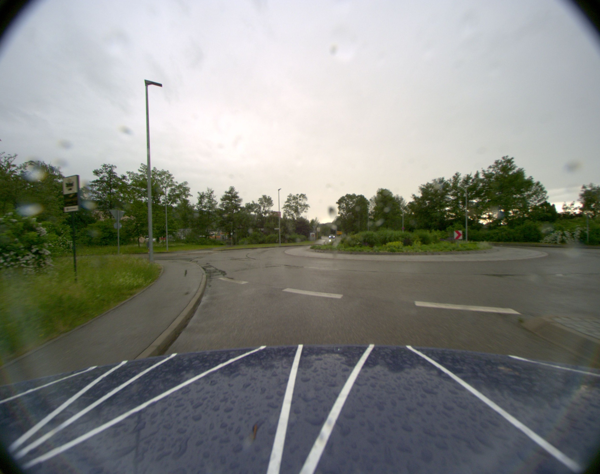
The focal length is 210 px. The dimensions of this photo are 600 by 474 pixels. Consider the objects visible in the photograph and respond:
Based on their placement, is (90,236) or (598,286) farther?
(90,236)

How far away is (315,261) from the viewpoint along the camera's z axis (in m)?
11.9

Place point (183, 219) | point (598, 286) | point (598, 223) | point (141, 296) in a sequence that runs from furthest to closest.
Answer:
point (183, 219)
point (598, 223)
point (598, 286)
point (141, 296)

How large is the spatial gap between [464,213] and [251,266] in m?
34.9

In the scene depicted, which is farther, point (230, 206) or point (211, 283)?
point (230, 206)

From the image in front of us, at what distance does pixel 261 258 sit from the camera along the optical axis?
13975mm

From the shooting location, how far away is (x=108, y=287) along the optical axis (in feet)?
17.1

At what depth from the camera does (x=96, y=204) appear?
39521mm

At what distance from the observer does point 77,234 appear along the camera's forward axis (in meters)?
28.4

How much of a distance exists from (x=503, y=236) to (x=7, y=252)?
1536 inches

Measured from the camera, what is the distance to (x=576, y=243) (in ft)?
70.2

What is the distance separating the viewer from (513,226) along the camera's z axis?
99.2 feet

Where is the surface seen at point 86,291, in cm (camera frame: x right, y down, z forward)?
(-518, 126, 509)

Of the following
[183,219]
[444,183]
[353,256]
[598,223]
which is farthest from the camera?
[183,219]

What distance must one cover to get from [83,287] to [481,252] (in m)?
17.3

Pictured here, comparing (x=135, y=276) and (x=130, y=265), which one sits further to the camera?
(x=130, y=265)

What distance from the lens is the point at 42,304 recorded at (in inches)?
152

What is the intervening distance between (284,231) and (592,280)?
43811mm

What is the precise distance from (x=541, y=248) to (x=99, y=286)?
32.5 m

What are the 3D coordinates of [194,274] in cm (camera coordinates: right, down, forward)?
(-420, 139, 827)

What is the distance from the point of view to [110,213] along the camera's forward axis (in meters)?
12.5

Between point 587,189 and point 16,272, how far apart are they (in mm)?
55850

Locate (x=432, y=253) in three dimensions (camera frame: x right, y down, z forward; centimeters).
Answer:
(752, 82, 1204)
